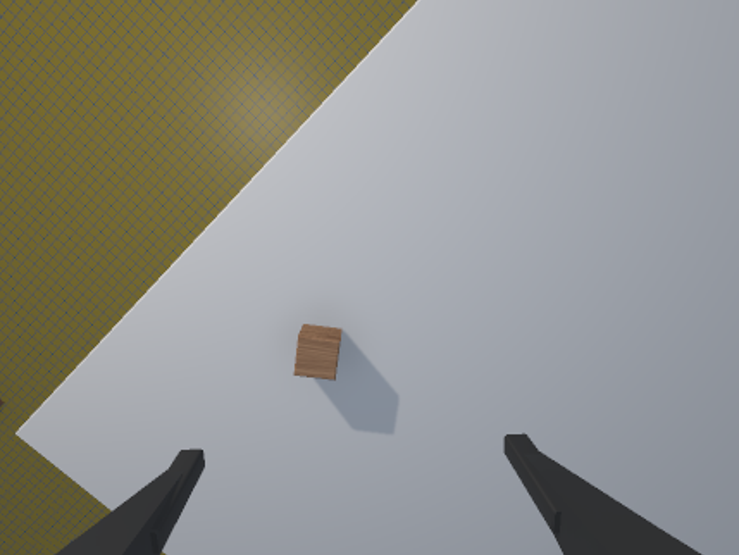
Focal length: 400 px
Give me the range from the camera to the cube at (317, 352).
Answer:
34.4 centimeters
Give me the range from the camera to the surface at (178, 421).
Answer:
39.0 centimeters
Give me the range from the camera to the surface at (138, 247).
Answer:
127.8 centimeters
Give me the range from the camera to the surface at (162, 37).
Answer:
117.1 centimeters
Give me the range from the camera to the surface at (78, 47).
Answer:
116.7 centimeters
